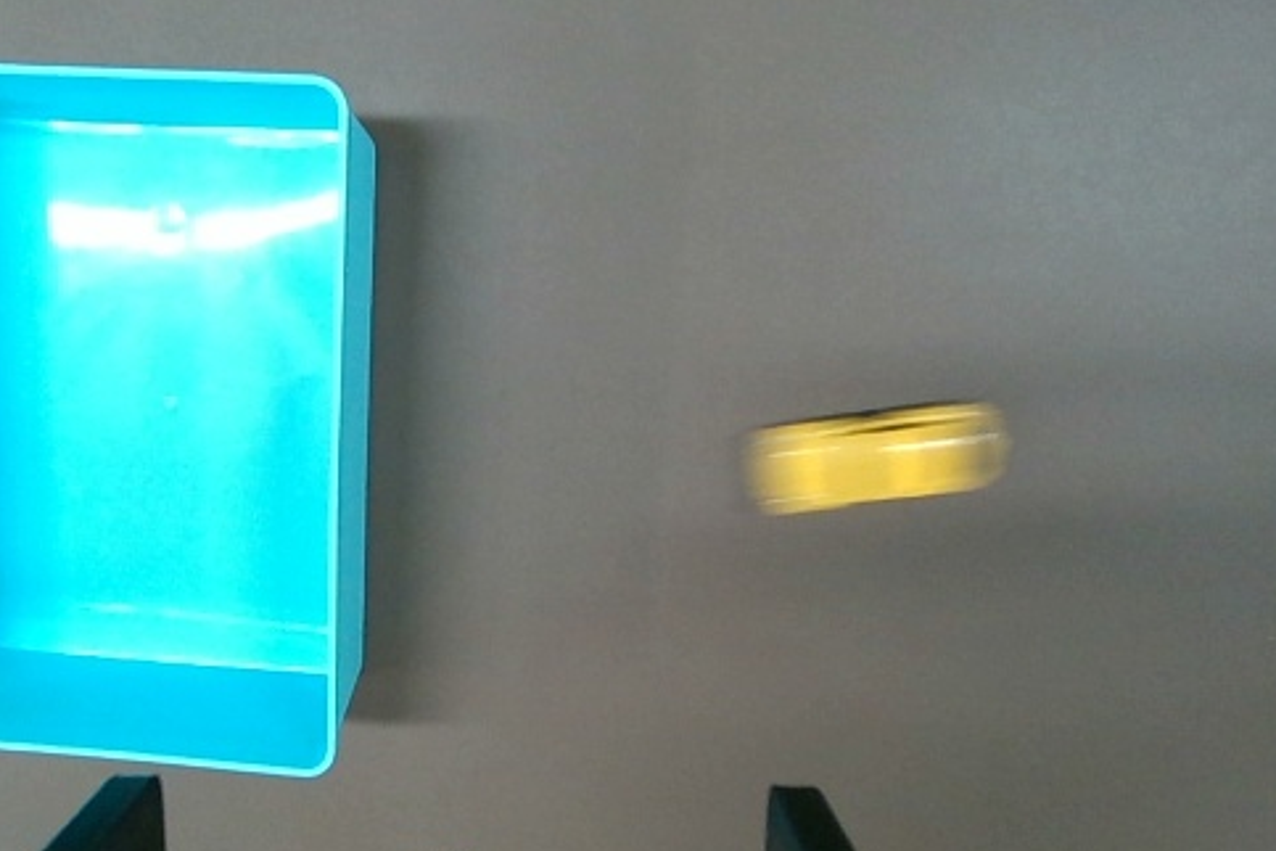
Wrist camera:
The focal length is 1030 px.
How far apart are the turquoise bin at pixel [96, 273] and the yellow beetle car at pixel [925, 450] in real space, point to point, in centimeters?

They're about 45.4cm apart.

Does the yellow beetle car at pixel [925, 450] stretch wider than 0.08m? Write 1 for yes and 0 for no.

0

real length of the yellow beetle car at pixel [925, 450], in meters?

It's 0.138m long.

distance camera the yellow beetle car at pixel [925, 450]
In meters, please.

Close to 0.535m.

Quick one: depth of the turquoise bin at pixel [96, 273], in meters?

About 0.556m.

